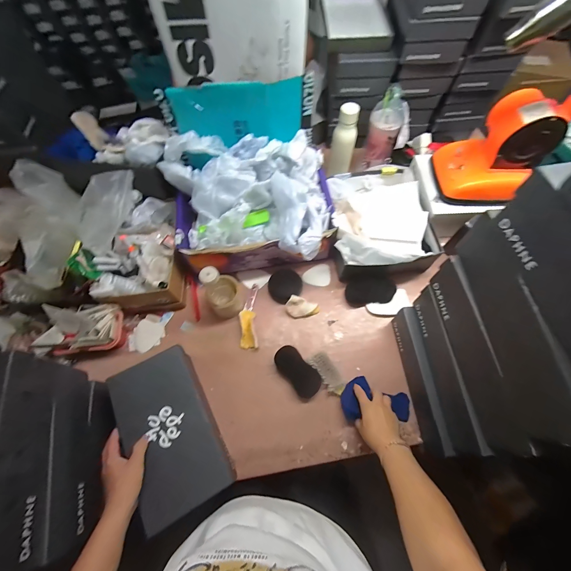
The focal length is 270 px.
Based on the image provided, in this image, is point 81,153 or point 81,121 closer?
point 81,121

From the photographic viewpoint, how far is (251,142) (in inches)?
26.94

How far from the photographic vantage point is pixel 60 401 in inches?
19.24

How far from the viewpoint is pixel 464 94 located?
83.2cm

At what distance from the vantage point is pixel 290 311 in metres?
0.710

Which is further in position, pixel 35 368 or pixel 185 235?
pixel 185 235

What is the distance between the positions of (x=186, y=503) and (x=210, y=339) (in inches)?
13.28

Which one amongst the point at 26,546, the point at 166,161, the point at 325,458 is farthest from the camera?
the point at 166,161

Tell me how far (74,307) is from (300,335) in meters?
0.555

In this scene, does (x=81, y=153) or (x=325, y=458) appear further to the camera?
(x=81, y=153)

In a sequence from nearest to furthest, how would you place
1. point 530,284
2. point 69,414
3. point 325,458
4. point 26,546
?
point 530,284 → point 26,546 → point 69,414 → point 325,458

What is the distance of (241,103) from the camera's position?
643mm

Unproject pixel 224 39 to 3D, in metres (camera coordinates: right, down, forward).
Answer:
(-0.124, -0.495, 0.547)

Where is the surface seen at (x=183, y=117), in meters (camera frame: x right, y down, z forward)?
(-0.252, -0.413, 0.668)

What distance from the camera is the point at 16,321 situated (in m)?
0.702

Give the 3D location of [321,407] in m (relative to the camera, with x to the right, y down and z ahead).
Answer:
(0.082, 0.281, 0.625)

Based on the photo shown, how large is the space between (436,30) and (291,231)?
612 mm

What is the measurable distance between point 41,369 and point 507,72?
4.316 feet

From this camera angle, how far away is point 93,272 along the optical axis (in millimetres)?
640

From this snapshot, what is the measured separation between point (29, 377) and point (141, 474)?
241mm

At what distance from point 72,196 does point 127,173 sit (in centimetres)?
13.7

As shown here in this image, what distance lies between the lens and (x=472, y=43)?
694mm

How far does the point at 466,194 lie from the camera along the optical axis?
0.694 metres
